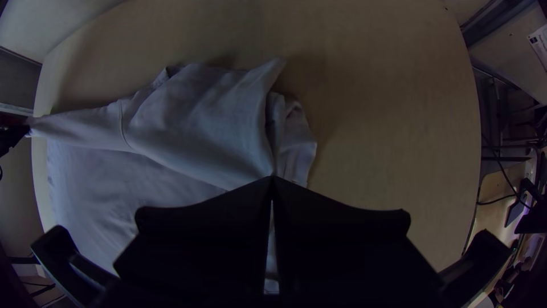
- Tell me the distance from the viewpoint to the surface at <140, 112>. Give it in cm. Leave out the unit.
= 16.7
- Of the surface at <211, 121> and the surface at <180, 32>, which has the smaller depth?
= surface at <211, 121>
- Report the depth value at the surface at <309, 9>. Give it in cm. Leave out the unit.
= 20.7
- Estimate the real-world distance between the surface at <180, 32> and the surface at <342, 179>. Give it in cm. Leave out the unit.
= 27.0
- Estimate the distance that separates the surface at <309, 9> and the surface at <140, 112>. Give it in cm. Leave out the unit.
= 22.7
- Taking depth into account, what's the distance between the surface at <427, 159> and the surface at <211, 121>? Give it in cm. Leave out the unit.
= 24.5
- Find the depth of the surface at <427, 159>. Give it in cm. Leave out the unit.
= 18.1
